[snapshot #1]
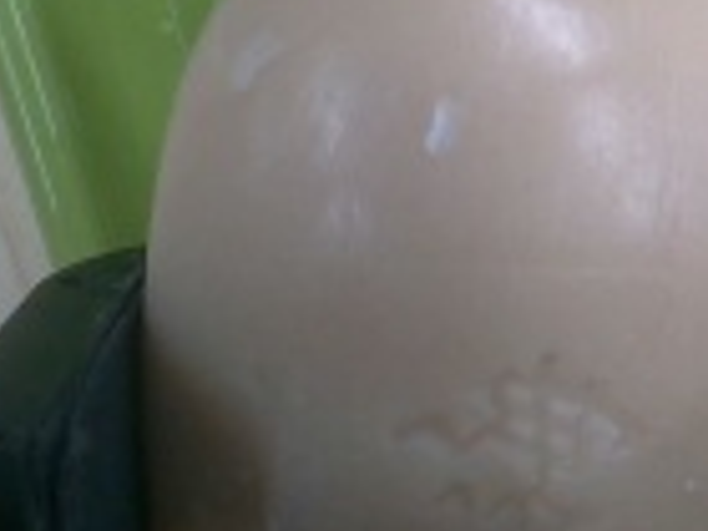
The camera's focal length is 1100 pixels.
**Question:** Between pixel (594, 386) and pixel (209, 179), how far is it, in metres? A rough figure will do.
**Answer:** It's about 0.03 meters.

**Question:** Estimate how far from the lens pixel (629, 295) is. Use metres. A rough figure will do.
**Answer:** Roughly 0.07 meters.

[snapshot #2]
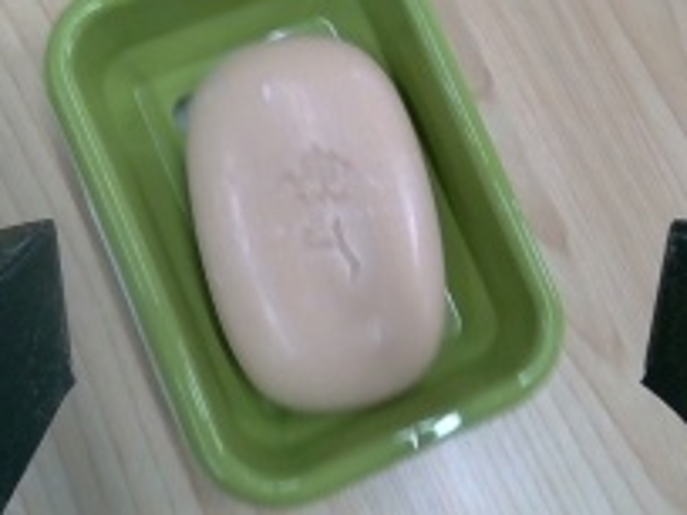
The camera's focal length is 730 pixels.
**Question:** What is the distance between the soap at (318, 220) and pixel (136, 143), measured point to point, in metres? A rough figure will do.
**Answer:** That's roughly 0.05 meters.

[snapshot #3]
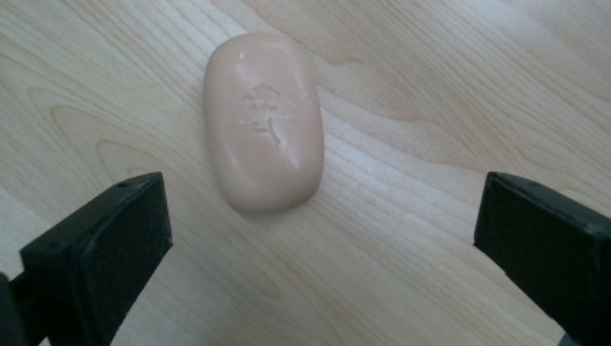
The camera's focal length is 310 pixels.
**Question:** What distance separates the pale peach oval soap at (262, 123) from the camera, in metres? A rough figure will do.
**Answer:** About 0.15 meters from the camera.

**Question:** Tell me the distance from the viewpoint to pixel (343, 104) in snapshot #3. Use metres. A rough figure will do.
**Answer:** Depth: 0.18 meters.

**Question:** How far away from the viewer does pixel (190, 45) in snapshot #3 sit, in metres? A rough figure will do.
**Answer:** I'd say 0.17 meters.

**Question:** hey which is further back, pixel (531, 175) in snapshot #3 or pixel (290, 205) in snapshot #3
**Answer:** Pixel (531, 175) in snapshot #3, I'd say.

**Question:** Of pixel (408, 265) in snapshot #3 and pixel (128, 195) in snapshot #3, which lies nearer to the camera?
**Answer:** The closer one is pixel (128, 195) in snapshot #3.

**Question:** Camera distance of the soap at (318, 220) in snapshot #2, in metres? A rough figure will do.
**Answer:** Estimated at 0.17 meters.

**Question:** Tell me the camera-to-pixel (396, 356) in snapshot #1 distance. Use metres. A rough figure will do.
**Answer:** Maybe 0.07 meters.

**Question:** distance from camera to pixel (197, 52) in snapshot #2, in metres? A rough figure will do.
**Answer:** Looks like 0.19 meters.

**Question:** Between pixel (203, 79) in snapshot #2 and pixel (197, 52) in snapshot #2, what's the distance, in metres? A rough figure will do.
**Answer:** About 0.02 meters apart.

